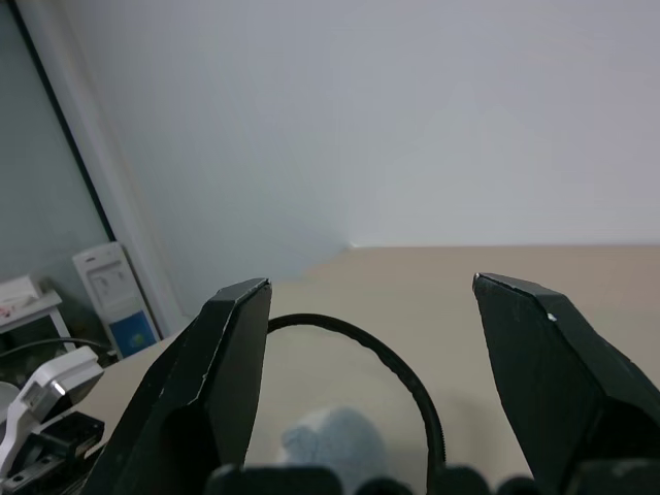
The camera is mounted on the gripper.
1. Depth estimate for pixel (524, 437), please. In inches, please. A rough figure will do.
3 in
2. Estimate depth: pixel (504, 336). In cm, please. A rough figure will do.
9 cm
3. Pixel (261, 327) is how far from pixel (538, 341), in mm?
56 mm
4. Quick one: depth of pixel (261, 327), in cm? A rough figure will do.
9 cm
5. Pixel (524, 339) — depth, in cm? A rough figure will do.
8 cm
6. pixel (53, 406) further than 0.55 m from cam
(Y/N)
N
